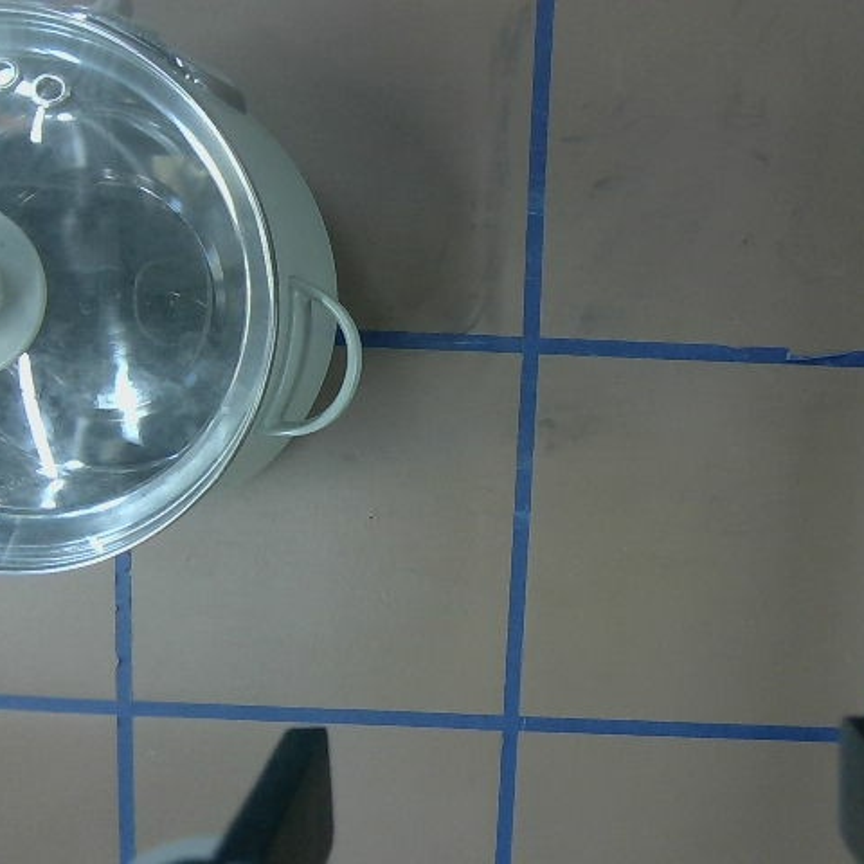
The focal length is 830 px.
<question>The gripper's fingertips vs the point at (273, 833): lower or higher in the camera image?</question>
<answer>In the camera image, the gripper's fingertips appear higher than the point at (273, 833).</answer>
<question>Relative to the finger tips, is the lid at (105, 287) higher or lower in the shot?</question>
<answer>In the shot, the lid at (105, 287) appears higher than the finger tips.</answer>
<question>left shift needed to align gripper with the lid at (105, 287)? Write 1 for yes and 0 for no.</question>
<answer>1</answer>
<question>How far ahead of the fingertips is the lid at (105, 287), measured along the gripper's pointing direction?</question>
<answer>It's 9 inches.</answer>
